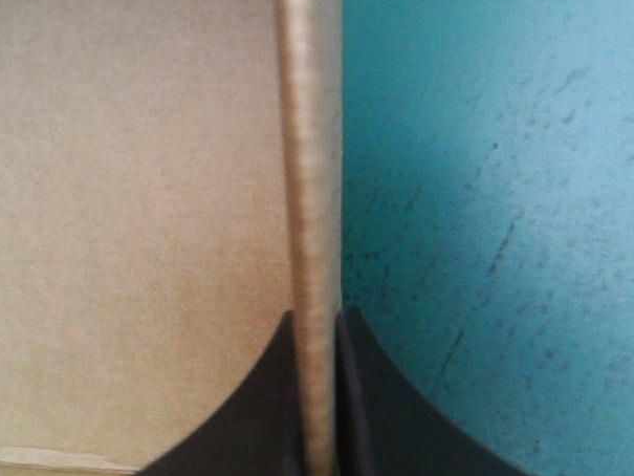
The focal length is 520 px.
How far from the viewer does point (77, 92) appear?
16.5 centimetres

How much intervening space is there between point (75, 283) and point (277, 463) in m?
0.142

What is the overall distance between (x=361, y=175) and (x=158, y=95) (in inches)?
5.16

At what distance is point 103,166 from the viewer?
0.171m

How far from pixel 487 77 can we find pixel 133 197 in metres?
0.178

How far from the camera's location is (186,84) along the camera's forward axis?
0.161 m

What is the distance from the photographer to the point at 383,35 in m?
0.275

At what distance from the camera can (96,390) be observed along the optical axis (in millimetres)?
192

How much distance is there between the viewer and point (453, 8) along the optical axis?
0.262 m

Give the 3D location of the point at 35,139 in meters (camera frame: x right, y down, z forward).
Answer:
(-0.093, -0.032, 0.171)

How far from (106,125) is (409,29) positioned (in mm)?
172

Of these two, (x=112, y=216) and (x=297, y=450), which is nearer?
(x=297, y=450)

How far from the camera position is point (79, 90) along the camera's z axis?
16.5 centimetres

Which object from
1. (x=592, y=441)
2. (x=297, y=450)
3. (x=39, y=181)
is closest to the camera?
(x=297, y=450)

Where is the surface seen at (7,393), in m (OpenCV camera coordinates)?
(-0.115, 0.058, 0.197)

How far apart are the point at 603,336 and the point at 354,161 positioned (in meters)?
0.138

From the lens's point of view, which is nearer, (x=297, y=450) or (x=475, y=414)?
(x=297, y=450)

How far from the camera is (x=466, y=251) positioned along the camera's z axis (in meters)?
0.247

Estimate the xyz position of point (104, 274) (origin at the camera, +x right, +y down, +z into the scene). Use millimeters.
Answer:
(-74, 12, 181)

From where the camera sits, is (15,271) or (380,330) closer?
(15,271)

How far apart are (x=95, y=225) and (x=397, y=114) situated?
160 mm

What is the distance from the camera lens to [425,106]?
263 mm

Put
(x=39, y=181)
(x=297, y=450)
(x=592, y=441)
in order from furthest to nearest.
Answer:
(x=592, y=441), (x=39, y=181), (x=297, y=450)
